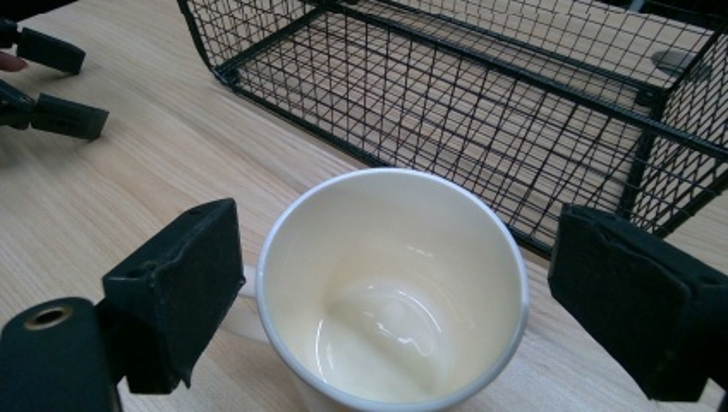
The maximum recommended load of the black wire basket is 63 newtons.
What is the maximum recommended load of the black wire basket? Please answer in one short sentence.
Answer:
The maximum recommended load of the black wire basket is 63 newtons.
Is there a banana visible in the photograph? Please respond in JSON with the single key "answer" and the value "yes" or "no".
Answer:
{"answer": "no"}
What is the depth value of the cup at 395,290?
Answer:
roughly 16.9 cm
Could you estimate how far point 117,299 is from the camera?
Answer:
roughly 5.9 cm
From the camera's point of view, is point 567,162 or point 79,71 farther away?
Answer:
point 79,71
Does point 644,64 fall at a range of less than 20 cm from the camera?
Answer:
no
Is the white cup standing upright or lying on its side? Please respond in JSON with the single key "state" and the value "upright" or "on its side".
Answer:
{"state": "upright"}
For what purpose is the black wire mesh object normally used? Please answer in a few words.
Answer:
Holding and storing items
